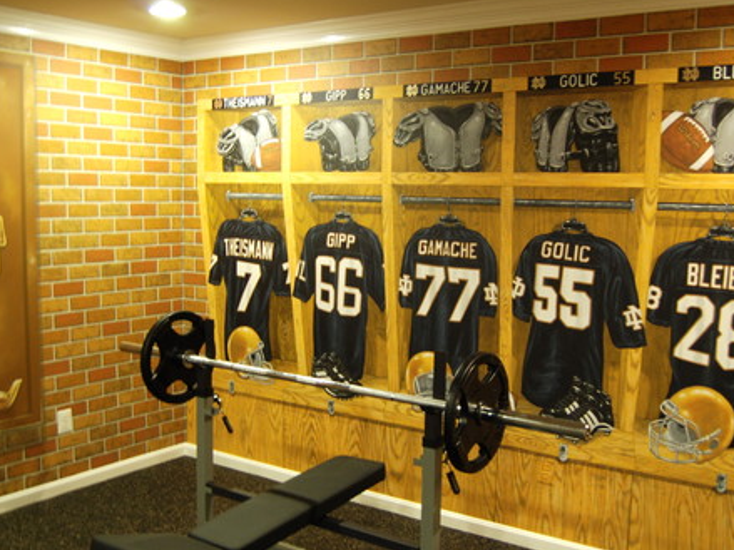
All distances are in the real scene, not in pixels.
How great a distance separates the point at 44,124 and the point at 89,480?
2.08 m

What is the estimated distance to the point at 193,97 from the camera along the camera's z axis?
4873 millimetres

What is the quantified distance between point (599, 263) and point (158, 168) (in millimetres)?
2791

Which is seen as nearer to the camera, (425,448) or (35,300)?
(425,448)

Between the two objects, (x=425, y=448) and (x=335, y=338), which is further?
(x=335, y=338)

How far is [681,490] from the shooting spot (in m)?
3.43

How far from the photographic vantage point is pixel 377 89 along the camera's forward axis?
397 cm

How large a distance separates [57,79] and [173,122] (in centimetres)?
81

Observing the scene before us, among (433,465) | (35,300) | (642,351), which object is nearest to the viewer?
(433,465)

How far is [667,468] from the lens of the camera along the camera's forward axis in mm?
3417

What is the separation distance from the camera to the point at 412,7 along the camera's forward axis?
378 centimetres

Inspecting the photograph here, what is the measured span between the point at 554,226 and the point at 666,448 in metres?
1.15

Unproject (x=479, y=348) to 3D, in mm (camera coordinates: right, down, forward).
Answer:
(585, 384, 3936)

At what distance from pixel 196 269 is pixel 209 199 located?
0.50m

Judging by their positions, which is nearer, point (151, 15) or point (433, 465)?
point (433, 465)

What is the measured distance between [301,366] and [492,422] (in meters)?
1.92

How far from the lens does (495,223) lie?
385 centimetres

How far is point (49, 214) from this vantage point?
4.24m

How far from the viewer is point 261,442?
4.76m

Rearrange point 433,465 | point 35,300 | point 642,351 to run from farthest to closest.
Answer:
point 35,300
point 642,351
point 433,465

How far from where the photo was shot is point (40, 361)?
4258 mm

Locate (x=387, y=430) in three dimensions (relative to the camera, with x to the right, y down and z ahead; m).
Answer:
(0.11, 0.87, 4.24)

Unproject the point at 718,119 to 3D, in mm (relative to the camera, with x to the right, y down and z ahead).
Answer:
(1506, -666, 3231)
